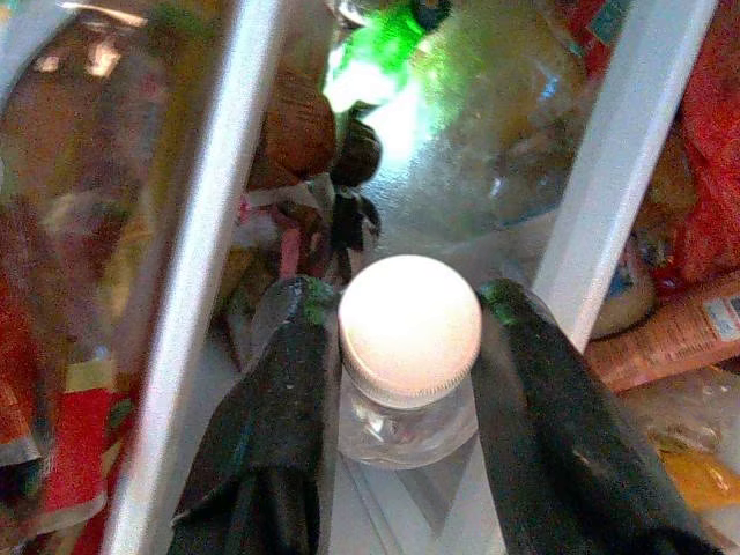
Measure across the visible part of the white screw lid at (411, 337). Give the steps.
True span ≈ 2.9 cm
Opposite edges: (405, 255), (417, 407)
Span in pixels = √((417 − 405)² + (407 − 255)²) = 152 px
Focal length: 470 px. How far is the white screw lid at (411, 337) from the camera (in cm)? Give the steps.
Distance = focal length × true span / span in pixels = 470 × 2.9 / 152 = 9.0 cm
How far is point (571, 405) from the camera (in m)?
0.06
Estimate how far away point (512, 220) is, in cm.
38.5
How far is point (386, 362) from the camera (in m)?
0.09
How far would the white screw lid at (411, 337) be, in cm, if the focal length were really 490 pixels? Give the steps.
Distance = focal length × true span / span in pixels = 490 × 2.9 / 152 = 9.3 cm
